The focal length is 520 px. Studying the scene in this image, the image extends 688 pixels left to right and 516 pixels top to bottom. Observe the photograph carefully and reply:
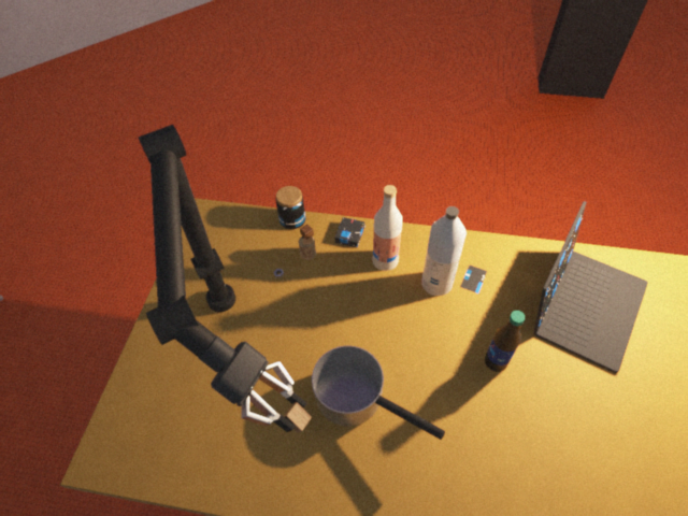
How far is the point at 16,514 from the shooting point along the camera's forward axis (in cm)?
195.9

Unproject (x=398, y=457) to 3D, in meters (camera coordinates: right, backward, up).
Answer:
(0.126, -1.218, -0.464)

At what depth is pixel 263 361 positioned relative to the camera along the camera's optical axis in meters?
0.905

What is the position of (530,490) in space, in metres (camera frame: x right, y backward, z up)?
(0.416, -1.168, -0.519)

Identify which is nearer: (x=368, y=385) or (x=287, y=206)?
(x=368, y=385)

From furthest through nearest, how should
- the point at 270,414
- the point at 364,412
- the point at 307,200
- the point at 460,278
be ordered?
the point at 307,200 > the point at 460,278 > the point at 364,412 > the point at 270,414

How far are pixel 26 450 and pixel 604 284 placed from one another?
2.214m

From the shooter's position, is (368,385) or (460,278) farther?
(460,278)

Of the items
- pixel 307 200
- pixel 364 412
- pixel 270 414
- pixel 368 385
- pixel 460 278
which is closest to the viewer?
pixel 270 414

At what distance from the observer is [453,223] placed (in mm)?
1262

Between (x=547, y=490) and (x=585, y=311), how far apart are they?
494 mm

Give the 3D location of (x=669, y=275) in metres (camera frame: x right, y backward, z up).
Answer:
(0.929, -1.495, -0.051)

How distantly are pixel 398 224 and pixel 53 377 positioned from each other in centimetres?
178.1

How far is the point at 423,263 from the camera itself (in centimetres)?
154.1

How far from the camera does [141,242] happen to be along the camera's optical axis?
2716mm

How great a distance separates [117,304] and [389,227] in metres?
1.667

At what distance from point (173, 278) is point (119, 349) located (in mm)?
1700

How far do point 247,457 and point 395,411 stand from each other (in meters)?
0.365

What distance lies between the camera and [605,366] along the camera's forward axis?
52.18 inches

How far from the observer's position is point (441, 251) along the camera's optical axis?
1312 mm

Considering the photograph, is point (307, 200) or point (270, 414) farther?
point (307, 200)

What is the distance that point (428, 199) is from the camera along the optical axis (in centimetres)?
284.3

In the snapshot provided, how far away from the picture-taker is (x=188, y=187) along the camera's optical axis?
1054mm
